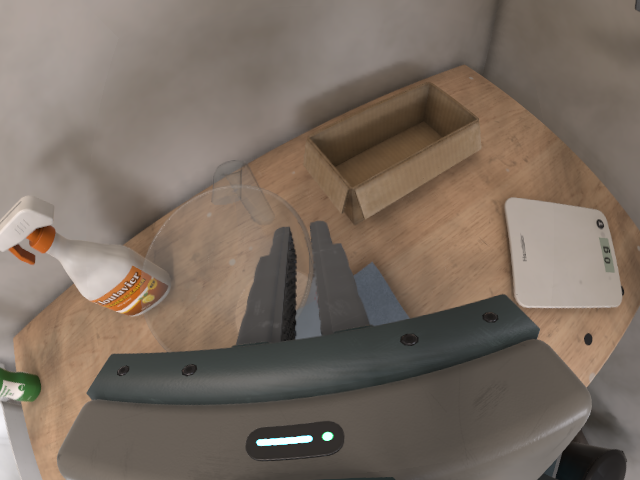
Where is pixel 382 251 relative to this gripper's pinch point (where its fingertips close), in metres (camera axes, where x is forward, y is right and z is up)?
(0.193, 0.097, -0.016)

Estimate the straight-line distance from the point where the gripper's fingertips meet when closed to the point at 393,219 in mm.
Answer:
243

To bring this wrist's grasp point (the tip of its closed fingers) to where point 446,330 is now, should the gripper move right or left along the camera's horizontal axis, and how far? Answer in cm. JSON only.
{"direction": "right", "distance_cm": 4.4}

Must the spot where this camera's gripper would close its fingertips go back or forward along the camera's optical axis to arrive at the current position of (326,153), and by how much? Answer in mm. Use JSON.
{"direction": "forward", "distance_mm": 224}

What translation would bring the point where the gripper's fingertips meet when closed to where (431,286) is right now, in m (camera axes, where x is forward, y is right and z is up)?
(0.162, 0.158, -0.061)

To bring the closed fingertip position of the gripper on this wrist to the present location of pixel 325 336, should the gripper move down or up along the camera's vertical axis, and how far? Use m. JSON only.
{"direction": "down", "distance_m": 0.026}

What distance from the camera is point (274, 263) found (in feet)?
0.488

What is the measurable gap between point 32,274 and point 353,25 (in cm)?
72.2

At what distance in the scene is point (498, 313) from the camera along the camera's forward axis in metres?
0.070

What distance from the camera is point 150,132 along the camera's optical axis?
35.7 cm

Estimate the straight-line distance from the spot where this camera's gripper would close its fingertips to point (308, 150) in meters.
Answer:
0.221

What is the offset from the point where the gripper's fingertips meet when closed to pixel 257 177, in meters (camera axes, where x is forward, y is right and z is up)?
(0.281, -0.094, 0.106)

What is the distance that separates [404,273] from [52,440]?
0.730 m

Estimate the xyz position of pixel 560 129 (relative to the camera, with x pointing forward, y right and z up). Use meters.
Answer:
(0.507, 0.566, 0.260)

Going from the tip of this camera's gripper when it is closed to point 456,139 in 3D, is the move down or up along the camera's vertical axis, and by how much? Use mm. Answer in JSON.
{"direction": "up", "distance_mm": 138}

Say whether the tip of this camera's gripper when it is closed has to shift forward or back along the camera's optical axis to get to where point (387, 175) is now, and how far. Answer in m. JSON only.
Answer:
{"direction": "forward", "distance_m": 0.141}

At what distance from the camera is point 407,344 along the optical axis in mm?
68

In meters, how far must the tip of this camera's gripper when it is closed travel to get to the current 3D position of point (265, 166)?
0.326

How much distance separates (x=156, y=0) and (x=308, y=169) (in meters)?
0.306

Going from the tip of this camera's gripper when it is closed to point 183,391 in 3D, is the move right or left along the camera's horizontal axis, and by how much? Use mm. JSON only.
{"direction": "left", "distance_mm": 22}
